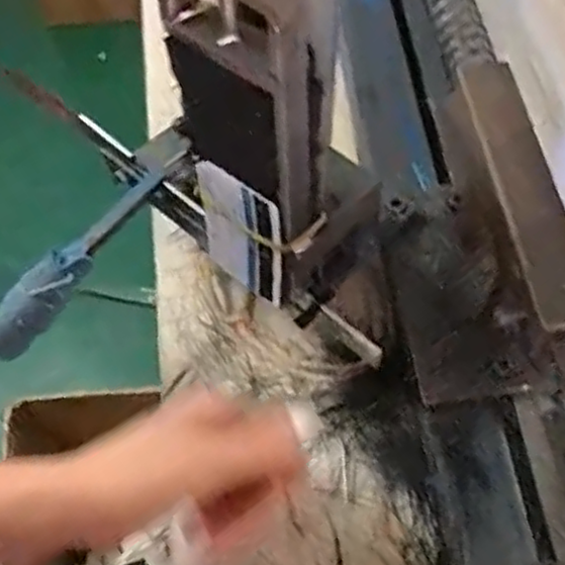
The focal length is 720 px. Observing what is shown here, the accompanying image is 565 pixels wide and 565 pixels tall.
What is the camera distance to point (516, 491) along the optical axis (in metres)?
0.391

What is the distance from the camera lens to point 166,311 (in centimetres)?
50.9

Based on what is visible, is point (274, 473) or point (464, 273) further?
point (464, 273)

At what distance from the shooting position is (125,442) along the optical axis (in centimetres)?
35.1

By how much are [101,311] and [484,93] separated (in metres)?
1.031

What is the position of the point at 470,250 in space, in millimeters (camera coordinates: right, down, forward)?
(118, -20, 448)

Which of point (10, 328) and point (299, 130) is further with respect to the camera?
point (10, 328)

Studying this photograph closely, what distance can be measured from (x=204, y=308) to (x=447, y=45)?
0.229 metres

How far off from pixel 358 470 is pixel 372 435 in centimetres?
2.6

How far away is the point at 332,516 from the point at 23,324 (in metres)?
0.212

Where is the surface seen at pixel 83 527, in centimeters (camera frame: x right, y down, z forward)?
(-9.3, 11.5, 33.6)

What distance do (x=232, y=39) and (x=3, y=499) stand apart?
22.4 centimetres

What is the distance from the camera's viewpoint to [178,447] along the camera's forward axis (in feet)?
1.128

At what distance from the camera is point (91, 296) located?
1.287m

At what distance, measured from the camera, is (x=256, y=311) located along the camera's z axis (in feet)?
1.615

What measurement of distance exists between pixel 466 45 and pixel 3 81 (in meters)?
1.153

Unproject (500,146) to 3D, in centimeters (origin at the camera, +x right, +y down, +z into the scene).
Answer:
(10.9, -6.8, 36.1)

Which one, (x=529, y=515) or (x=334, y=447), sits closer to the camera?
(x=529, y=515)

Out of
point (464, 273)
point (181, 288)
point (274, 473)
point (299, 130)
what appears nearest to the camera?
point (299, 130)

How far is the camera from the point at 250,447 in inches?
13.49

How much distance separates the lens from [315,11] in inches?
11.18

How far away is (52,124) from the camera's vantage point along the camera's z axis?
53.64 inches

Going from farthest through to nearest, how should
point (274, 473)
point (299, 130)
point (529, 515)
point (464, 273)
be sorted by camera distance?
point (464, 273), point (529, 515), point (274, 473), point (299, 130)
